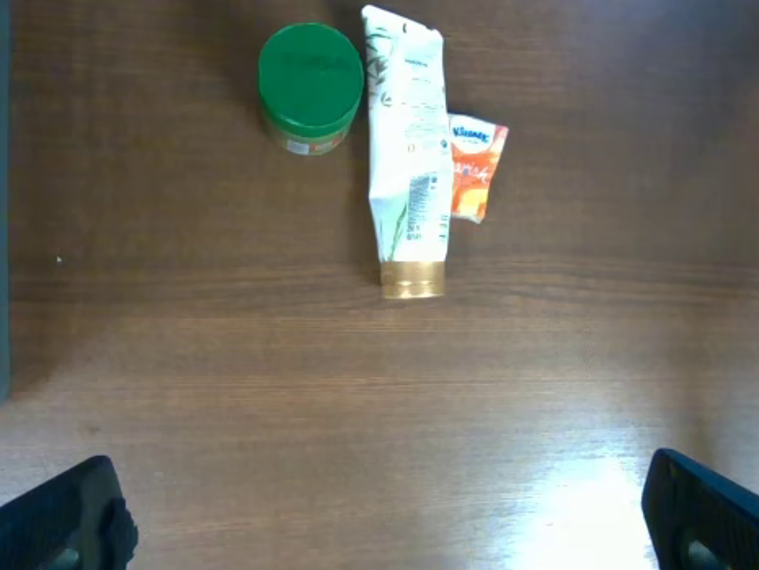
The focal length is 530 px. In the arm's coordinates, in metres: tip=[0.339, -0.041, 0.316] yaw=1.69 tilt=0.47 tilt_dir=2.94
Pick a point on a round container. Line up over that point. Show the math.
Round container: pixel (310, 66)
Spot straight below the gripper: (317, 333)
Offset right in the picture ≈ -0.009 m
Offset up in the picture ≈ 0.173 m
Picture right, in the arm's axes = (cos(yaw), sin(yaw)) = (cos(1.69), sin(1.69)) = (-0.119, 0.993)
Picture up, in the arm's axes = (-sin(yaw), cos(yaw)) = (-0.993, -0.119)
Move = offset right × picture right + offset up × picture up = -0.009 × (-0.119, 0.993) + 0.173 × (-0.993, -0.119) = (-0.171, -0.030) m
New position = tip + move = (0.339, -0.041) + (-0.171, -0.030) = (0.168, -0.071) m
Distance to move = √((-0.171)² + (-0.030)²) = 0.174 m
Lined up to begin with (within 0.02 m)? 0.174 ≥ 0.02, so no
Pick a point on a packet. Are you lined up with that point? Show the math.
Packet: pixel (477, 136)
Spot straight below the gripper: (317, 333)
Offset right in the picture ≈ 0.119 m
Offset up in the picture ≈ 0.154 m
Picture right, in the arm's axes = (cos(yaw), sin(yaw)) = (cos(1.69), sin(1.69)) = (-0.119, 0.993)
Picture up, in the arm's axes = (-sin(yaw), cos(yaw)) = (-0.993, -0.119)
Move = offset right × picture right + offset up × picture up = 0.119 × (-0.119, 0.993) + 0.154 × (-0.993, -0.119) = (-0.167, 0.100) m
New position = tip + move = (0.339, -0.041) + (-0.167, 0.100) = (0.172, 0.059) m
Distance to move = √((-0.167)² + 0.100²) = 0.195 m
Lined up (within 0.02 m)? 0.195 ≥ 0.02, so no
